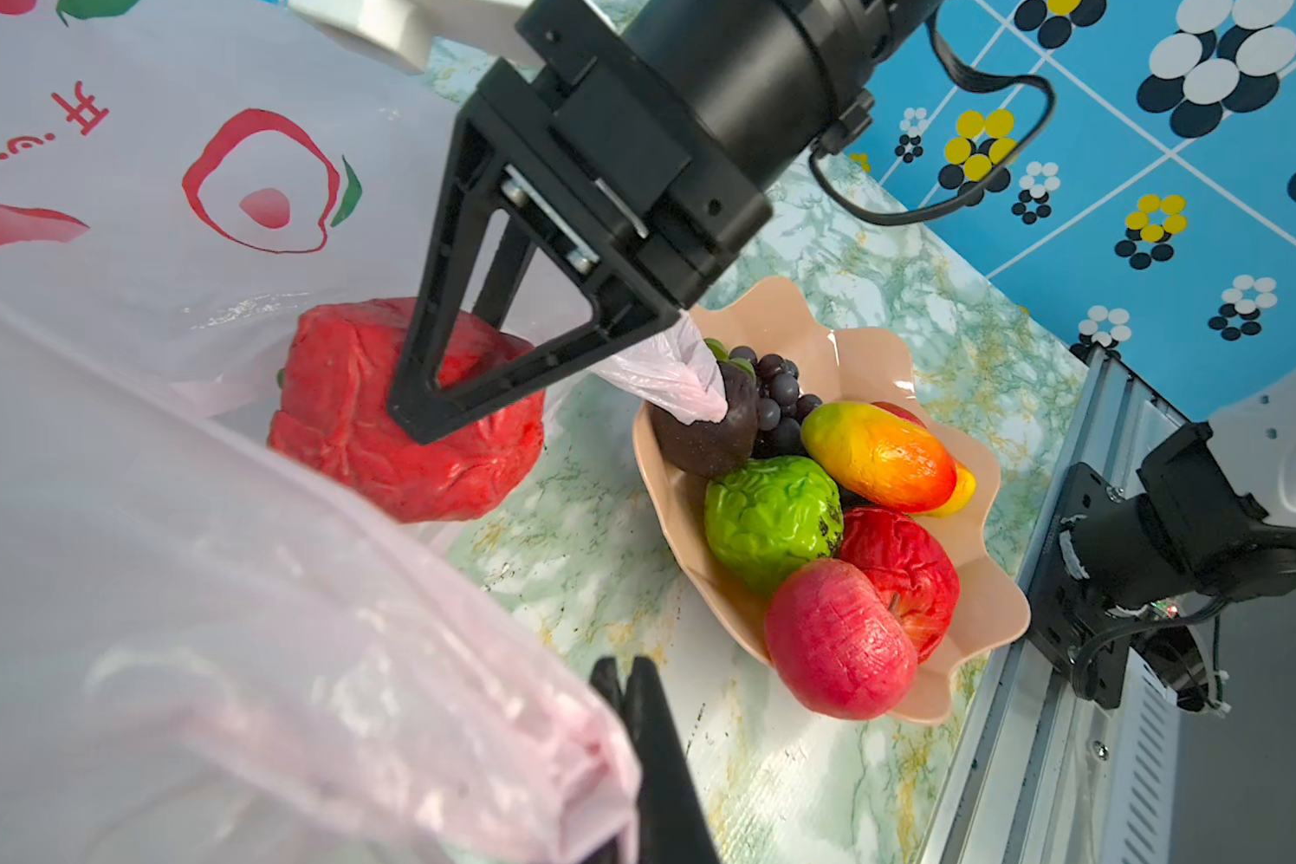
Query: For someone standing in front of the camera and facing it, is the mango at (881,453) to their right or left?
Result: Left
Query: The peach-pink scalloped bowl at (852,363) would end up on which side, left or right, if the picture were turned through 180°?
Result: Left
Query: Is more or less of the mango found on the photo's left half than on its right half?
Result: Less
